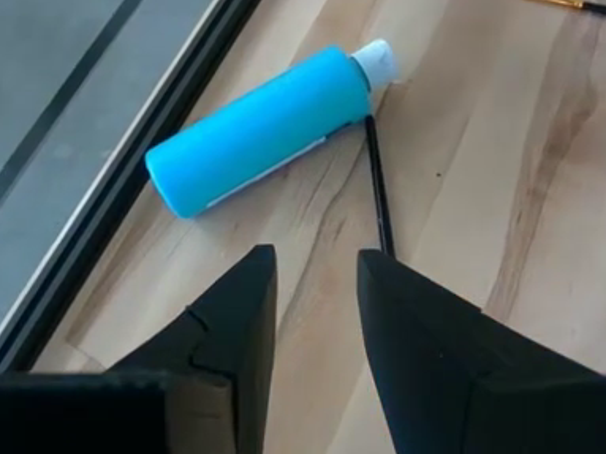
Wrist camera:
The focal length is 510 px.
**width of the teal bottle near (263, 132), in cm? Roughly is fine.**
Around 5 cm, I'd say.

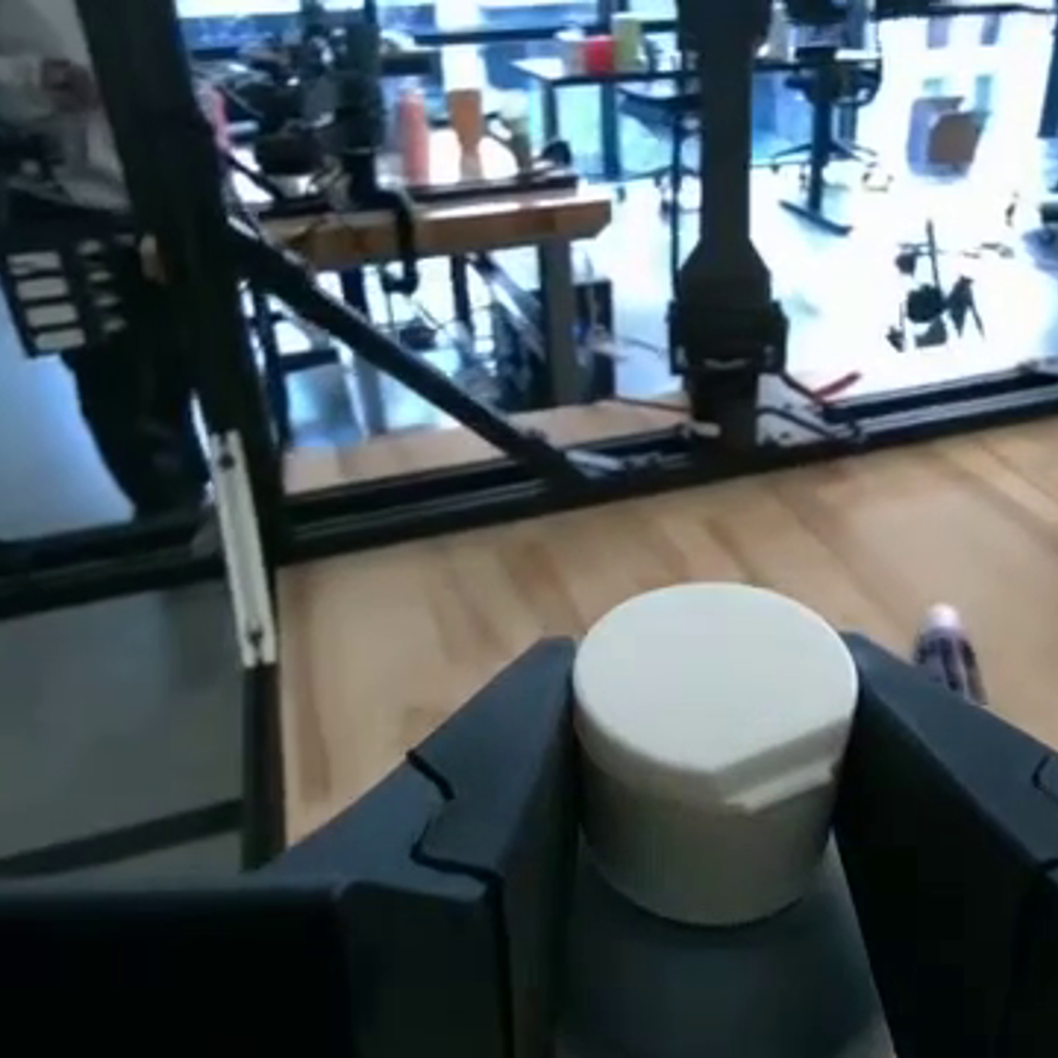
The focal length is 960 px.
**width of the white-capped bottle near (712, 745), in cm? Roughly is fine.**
Around 2 cm, I'd say.

